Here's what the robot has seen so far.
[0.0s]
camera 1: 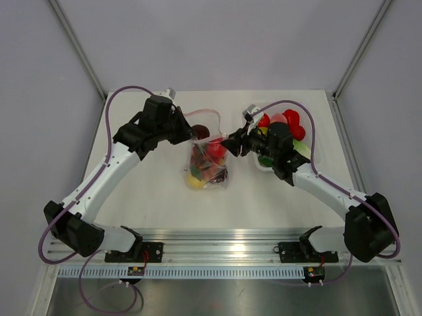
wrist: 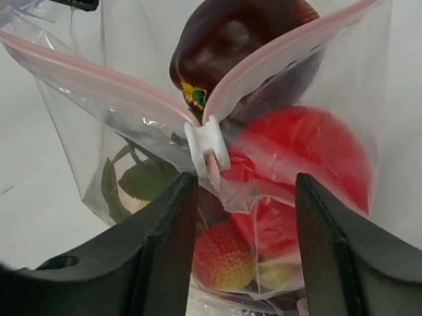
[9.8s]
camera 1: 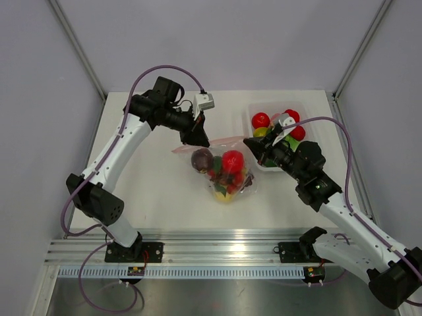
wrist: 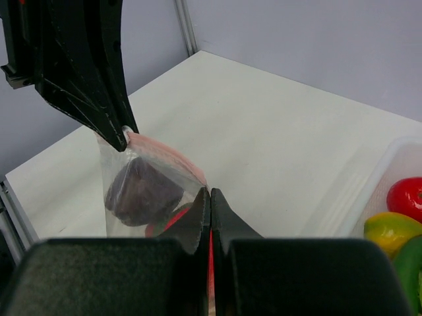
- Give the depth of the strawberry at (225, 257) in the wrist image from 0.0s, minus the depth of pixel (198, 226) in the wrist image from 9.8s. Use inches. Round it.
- 5 inches
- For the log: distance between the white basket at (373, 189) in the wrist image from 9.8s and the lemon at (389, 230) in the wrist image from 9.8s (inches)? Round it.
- 2 inches
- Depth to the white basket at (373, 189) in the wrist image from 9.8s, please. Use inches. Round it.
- 14 inches
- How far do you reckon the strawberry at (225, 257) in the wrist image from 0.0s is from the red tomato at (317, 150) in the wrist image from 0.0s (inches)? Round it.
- 3 inches
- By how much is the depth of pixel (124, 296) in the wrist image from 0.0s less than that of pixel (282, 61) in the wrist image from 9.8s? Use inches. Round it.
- 24 inches
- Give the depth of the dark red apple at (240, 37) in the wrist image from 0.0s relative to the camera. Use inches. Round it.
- 8 inches
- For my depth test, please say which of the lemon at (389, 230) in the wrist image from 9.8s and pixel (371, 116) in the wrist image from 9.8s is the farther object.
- pixel (371, 116) in the wrist image from 9.8s
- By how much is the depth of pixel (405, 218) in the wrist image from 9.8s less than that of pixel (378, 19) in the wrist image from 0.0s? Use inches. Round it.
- 4 inches
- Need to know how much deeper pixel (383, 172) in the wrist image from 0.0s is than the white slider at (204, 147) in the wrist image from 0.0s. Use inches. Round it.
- 9 inches
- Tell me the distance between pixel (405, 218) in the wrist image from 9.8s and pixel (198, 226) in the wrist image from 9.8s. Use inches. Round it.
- 14 inches
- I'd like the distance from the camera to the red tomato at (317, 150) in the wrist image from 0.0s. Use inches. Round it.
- 8 inches
